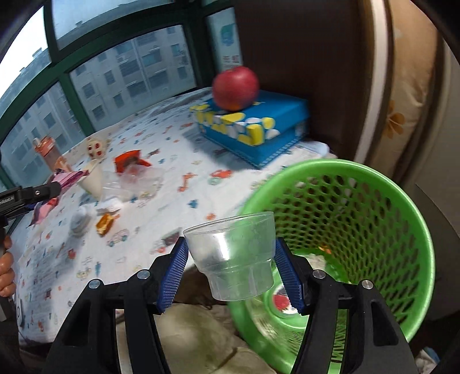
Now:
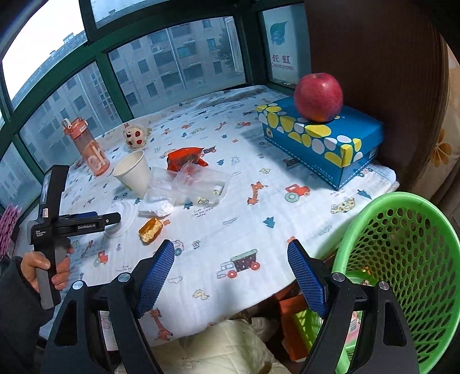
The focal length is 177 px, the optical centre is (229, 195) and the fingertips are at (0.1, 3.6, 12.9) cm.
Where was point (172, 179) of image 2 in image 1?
[119, 179]
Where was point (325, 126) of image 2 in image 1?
[240, 113]
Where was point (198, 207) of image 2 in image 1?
[141, 200]
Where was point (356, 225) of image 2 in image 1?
[260, 194]
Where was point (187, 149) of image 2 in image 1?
[129, 153]
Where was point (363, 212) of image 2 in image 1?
[270, 182]
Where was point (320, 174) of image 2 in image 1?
[243, 157]
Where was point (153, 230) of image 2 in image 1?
[106, 224]
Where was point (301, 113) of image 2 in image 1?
[218, 106]
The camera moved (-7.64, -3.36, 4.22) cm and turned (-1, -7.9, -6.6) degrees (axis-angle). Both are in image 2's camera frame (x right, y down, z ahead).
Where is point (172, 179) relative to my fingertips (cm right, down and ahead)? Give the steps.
Same point in image 1: (119, 179)
Lens distortion: too large to triangulate
Depth ≈ 30.9 cm
Right of the camera ≈ -10.3 cm
Down from the camera ≈ -3.0 cm
Offset = (right, down, depth) - fingertips = (-10.3, -3.0, 30.9) - (0.1, 3.6, 12.9) = (-10.4, -6.6, 18.0) cm
Would the fingertips close on that exact spot? no
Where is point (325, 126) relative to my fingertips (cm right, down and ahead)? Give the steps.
Same point in image 1: (240, 113)
Lens distortion: too large to triangulate
Depth ≈ 23.5 cm
Right of the camera ≈ 15.1 cm
Down from the camera ≈ -11.0 cm
Offset = (right, down, depth) - fingertips = (15.1, -11.0, 23.5) - (0.1, 3.6, 12.9) = (15.0, -14.6, 10.6) cm
Would the fingertips close on that exact spot? no
